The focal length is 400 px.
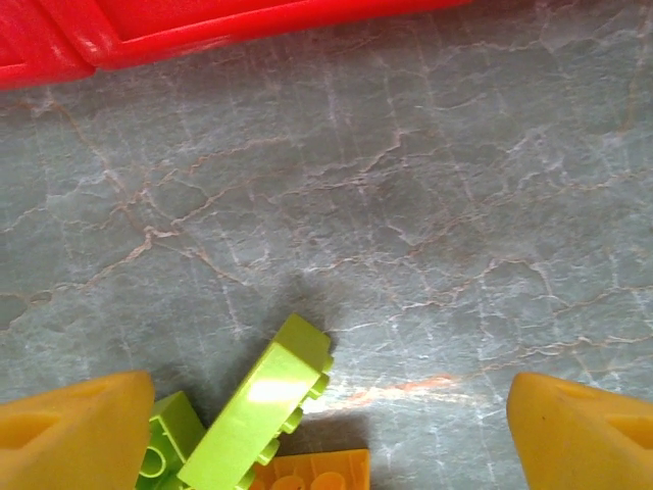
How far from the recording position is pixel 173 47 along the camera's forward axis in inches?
4.73

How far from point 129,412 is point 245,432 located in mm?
61

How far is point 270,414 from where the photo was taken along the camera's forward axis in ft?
0.434

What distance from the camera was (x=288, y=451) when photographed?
168 millimetres

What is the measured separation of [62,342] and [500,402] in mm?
186

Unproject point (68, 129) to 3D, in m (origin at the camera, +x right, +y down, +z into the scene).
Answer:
(-0.106, -0.046, 0.160)

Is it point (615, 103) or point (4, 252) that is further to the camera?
point (4, 252)

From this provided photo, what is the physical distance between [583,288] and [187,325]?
0.510 ft

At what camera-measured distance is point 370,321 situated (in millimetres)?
157

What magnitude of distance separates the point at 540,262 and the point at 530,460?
0.267 ft

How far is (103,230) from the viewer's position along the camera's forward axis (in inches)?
6.45

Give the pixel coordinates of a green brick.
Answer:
(260, 408)

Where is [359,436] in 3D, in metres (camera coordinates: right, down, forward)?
(0.012, 0.080, 0.164)

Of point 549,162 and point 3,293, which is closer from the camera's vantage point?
point 549,162

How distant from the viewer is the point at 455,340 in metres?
0.154

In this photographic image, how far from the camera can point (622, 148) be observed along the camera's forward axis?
0.139m

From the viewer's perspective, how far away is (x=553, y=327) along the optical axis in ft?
0.491
